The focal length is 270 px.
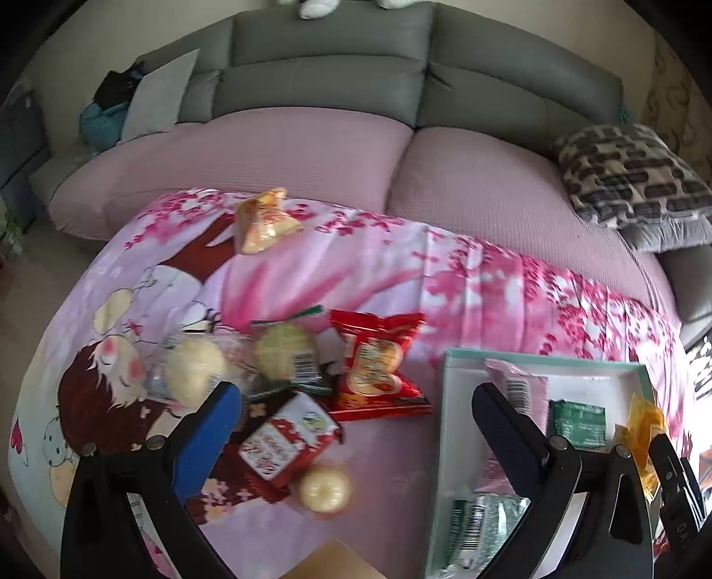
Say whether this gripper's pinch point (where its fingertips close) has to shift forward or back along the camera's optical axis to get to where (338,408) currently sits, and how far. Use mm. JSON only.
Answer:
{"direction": "forward", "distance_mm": 61}

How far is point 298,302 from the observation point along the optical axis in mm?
251

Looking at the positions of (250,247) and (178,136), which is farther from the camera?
(178,136)

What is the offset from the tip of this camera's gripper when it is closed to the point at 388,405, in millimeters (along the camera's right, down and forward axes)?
(25, 36, 57)

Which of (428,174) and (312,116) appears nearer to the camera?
(428,174)

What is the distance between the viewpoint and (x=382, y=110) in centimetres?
68.4

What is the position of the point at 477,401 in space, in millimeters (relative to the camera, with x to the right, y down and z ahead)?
(51, 39, 101)

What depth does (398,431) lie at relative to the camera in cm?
18.7

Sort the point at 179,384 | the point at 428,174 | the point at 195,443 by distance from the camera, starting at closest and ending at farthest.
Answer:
the point at 195,443 → the point at 179,384 → the point at 428,174

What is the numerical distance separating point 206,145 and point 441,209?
1.867ft

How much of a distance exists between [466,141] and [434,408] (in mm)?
652

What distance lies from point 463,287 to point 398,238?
0.094 meters

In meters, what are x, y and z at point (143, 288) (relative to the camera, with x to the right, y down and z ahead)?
(-0.239, -0.021, 0.240)

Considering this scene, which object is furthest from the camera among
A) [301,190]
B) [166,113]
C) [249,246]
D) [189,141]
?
[166,113]

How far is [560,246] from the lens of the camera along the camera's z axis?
329mm

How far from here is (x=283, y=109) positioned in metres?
0.667

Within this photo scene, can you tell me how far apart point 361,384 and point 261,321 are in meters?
0.111

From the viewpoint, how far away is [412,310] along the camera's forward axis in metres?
0.248

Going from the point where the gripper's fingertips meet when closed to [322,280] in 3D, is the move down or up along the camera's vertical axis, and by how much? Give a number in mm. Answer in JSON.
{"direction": "up", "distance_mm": 61}

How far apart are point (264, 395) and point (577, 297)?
0.376 meters

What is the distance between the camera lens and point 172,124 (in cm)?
71.9

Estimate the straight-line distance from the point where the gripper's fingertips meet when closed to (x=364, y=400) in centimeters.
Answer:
6.4

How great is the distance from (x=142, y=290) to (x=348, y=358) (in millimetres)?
248

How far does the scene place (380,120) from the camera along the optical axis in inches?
25.37

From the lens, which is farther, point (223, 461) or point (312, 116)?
point (312, 116)

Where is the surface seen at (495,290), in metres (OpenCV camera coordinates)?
(0.151, -0.018, 0.265)

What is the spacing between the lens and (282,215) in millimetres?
277
